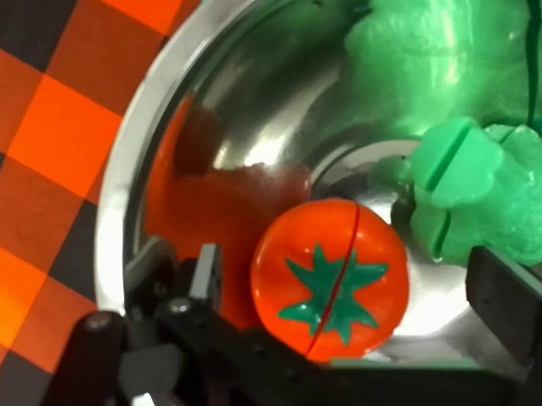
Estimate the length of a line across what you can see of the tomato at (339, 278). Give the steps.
Real size ≈ 5.5 cm
Endpoints: (252, 289), (407, 270)
Apparent size = √((407 − 252)² + (289 − 270)²) = 156 px
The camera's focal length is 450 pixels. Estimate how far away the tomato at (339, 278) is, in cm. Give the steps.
Distance = focal length × real size / apparent size = 450 × 5.5 / 156 = 15.9 cm
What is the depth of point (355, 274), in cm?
15.6
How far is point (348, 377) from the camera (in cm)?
9.1
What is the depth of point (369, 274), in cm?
15.6
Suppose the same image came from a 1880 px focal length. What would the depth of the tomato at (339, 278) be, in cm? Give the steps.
Distance = focal length × real size / apparent size = 1880 × 5.5 / 156 = 66.3 cm
